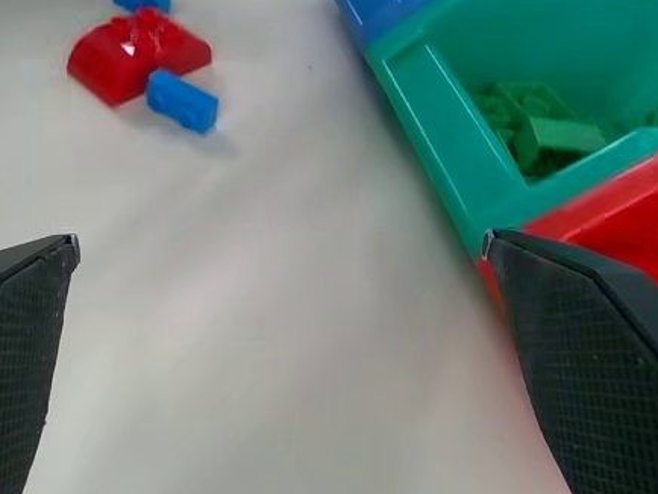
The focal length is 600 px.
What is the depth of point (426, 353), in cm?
20.4
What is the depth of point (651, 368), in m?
0.06
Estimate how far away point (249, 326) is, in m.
0.20
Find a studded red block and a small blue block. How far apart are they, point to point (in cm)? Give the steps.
Studded red block: at (115, 59), depth ≈ 25.6 cm
Small blue block: at (182, 102), depth ≈ 25.5 cm
Offset across the image ≈ 3.4 cm
Depth offset = 25.6 - 25.5 = 0.1 cm
Straight-line distance = √(offset across the image² + depth offset²) = √(3.4² + 0.1²) = 3.4 cm
